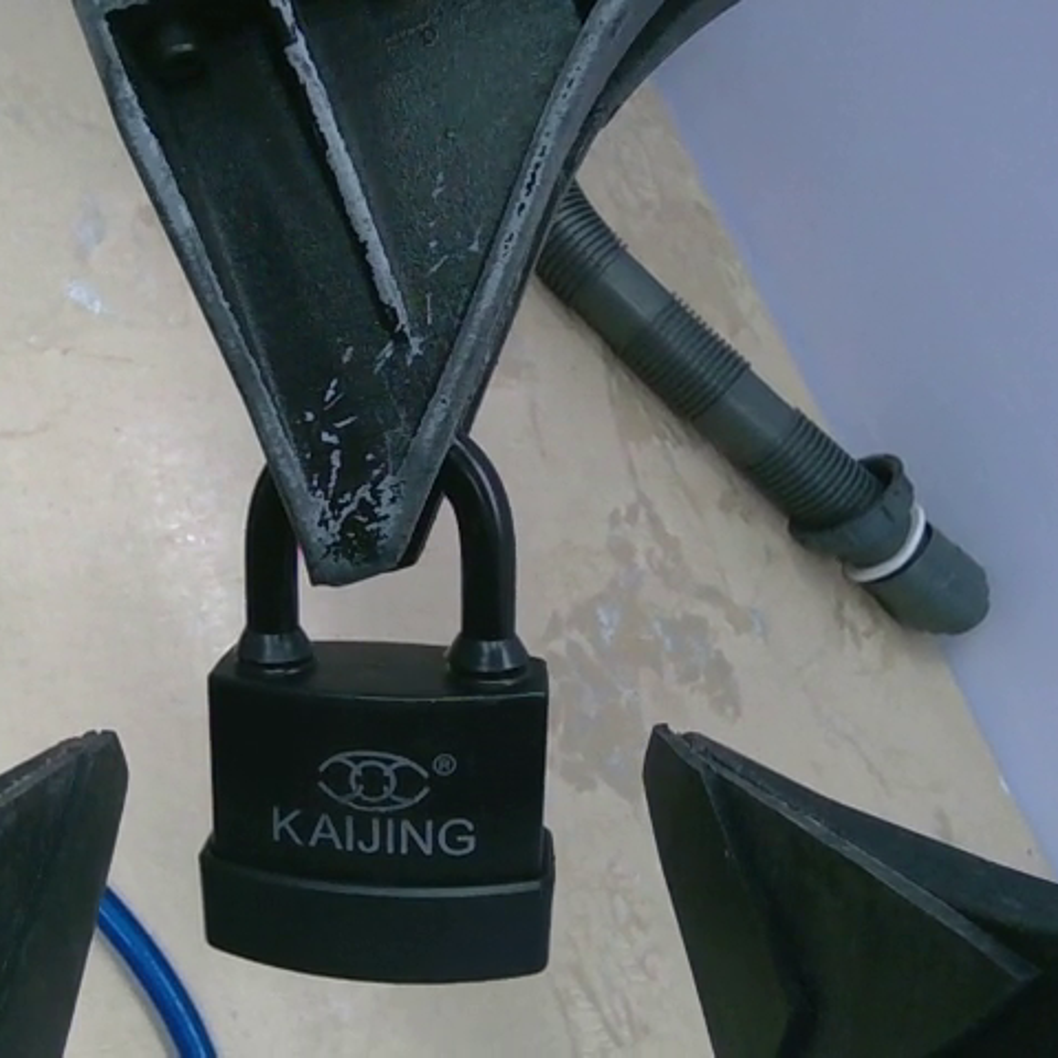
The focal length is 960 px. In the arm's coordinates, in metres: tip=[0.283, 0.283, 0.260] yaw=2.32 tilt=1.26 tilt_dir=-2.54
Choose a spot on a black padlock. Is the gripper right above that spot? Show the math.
Black padlock: at (378, 860)
Where the gripper would land: (383, 776)
Offset right in the image ≈ 0.002 m
Offset up in the image ≈ -0.011 m
Image right, in the arm's axes = (cos(yaw), sin(yaw)) = (cos(2.32), sin(2.32)) = (-0.681, 0.732)
Image up, in the arm's axes = (-sin(yaw), cos(yaw)) = (-0.732, -0.681)
Move = offset right × image right + offset up × image up = 0.002 × (-0.681, 0.732) + (-0.011) × (-0.732, -0.681) = (0.007, 0.009) m
Target = tip + move = (0.283, 0.283) + (0.007, 0.009) = (0.290, 0.292) m
Distance to move = √(0.007² + 0.009²) = 0.011 m
Lined up (within 0.02 m)? 0.011 < 0.02, so yes
